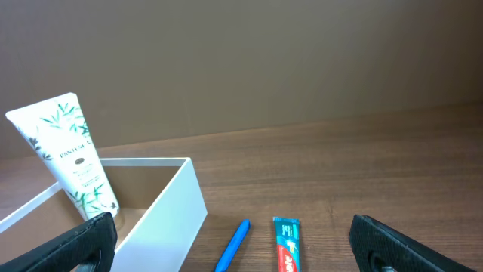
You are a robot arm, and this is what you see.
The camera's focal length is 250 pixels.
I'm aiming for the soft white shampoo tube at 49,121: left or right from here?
Left
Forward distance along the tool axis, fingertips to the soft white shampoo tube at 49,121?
20.2 centimetres
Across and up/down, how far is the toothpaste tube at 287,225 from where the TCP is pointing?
6.2 centimetres right; 16.7 centimetres down
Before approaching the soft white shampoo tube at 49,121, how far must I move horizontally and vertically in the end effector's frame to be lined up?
23.3 centimetres left; 3.6 centimetres down
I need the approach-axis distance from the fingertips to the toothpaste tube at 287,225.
16.9 centimetres
